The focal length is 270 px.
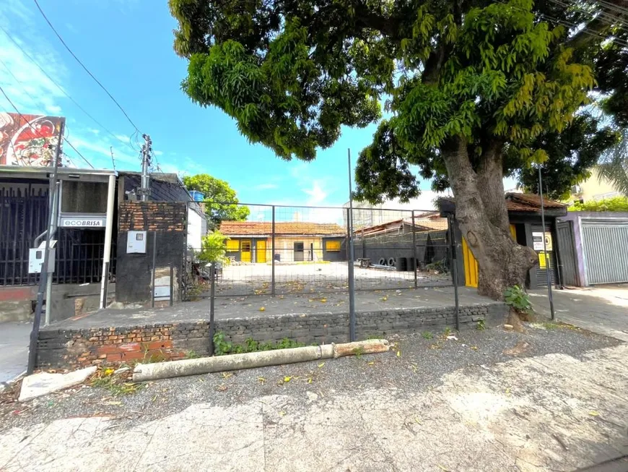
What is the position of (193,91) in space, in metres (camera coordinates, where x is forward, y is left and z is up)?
(4.96, 2.19, 2.63)

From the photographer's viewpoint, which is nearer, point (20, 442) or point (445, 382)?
point (20, 442)

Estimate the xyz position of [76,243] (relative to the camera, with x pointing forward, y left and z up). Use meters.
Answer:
(6.18, 5.39, -0.16)

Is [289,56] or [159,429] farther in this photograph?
[289,56]

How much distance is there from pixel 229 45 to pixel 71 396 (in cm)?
568

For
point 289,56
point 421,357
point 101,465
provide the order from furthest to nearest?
point 289,56 → point 421,357 → point 101,465

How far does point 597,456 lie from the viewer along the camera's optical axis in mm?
2102

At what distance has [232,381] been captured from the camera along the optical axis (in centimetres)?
325

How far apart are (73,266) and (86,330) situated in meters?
3.72

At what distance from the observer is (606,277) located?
28.8 ft

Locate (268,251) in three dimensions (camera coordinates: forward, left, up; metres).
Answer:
(7.14, 1.18, -0.42)

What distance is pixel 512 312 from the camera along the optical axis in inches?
201

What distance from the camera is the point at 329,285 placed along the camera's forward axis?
780 cm

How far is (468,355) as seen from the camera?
3.96 m

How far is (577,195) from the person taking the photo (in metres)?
17.6

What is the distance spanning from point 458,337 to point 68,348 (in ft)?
18.6

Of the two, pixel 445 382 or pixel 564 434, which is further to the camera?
pixel 445 382

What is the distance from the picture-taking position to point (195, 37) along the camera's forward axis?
5562 mm

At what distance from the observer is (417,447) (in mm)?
2191

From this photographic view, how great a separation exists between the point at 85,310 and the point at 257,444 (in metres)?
5.93

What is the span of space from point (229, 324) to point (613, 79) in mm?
10921

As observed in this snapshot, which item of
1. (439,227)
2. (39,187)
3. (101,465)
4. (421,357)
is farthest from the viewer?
(439,227)

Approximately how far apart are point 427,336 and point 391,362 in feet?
3.72
